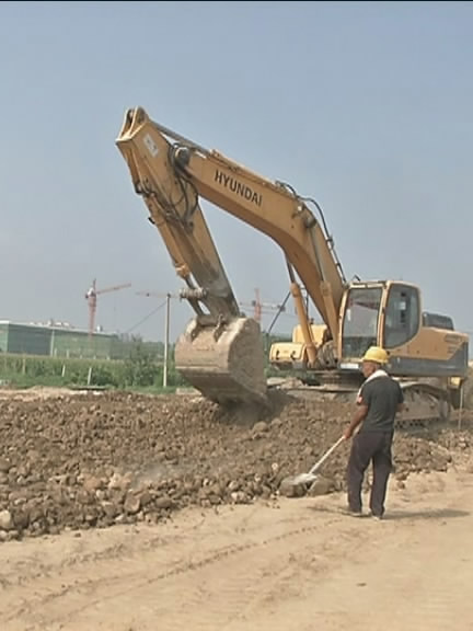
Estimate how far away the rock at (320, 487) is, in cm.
934.4
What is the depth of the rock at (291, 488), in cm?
925.0
